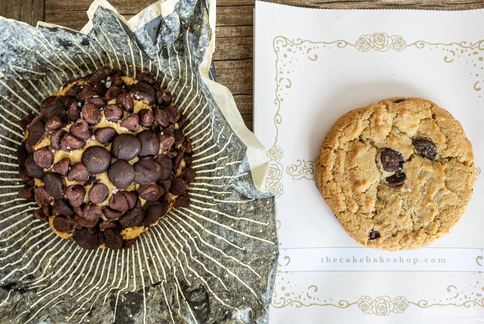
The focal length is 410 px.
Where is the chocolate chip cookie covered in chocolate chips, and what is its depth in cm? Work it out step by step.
Position in the image: (105, 158)
Opposite edges: (54, 231), (157, 85)
Size in the image = √((157 − 54)² + (231 − 85)²) = 179 px
Real size ≈ 10.8 cm
Depth = focal length × real size / size in the image = 410 × 10.8 / 179 = 24.7 cm
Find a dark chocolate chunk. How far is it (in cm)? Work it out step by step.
Position in the image: (96, 159)
Opposite edges: (83, 152), (109, 167)
Size in the image = √((109 − 83)² + (167 − 152)²) = 30 px
Real size ≈ 1.8 cm
Depth = focal length × real size / size in the image = 410 × 1.8 / 30 = 24.6 cm
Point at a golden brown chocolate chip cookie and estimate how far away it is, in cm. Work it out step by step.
Position in the image: (396, 173)
Opposite edges: (318, 179), (473, 167)
Size in the image = √((473 − 318)² + (179 − 167)²) = 155 px
Real size ≈ 10.9 cm
Depth = focal length × real size / size in the image = 410 × 10.9 / 155 = 28.8 cm
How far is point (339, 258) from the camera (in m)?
0.302
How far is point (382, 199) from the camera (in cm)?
28.5
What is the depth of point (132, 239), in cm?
26.4
